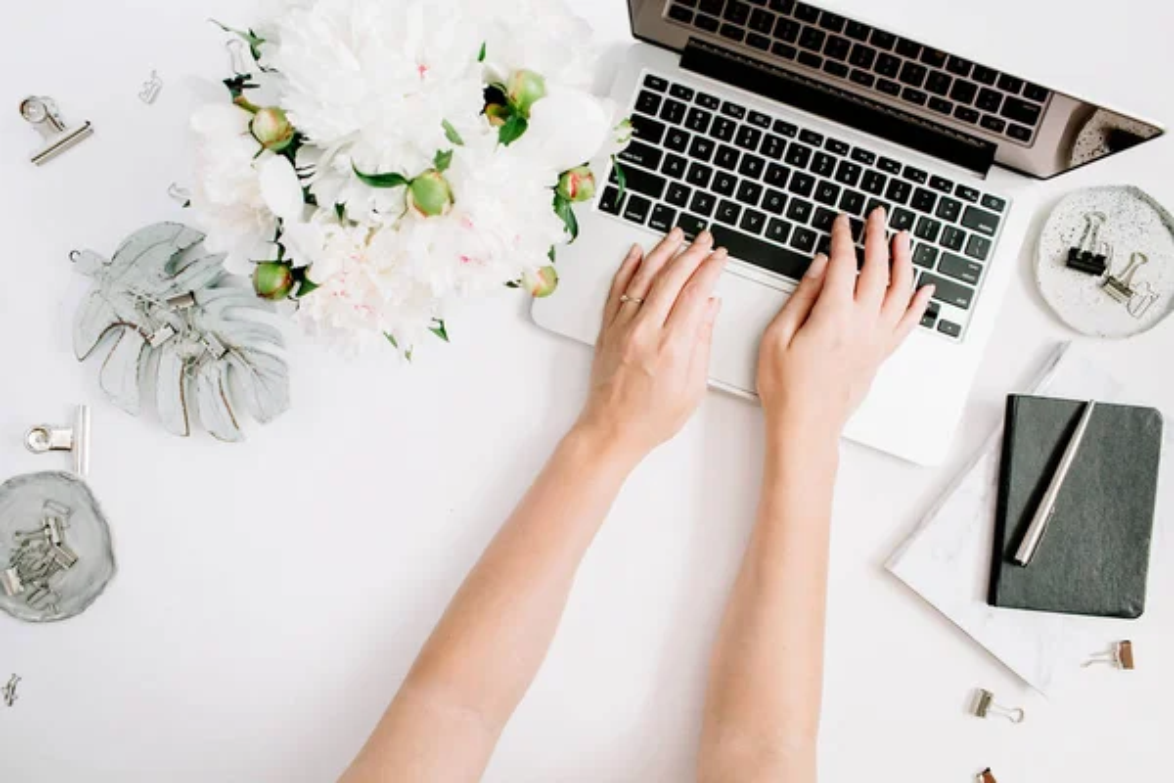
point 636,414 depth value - 0.870 meters
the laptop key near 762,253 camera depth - 0.862 meters
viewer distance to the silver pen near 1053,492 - 0.854 meters
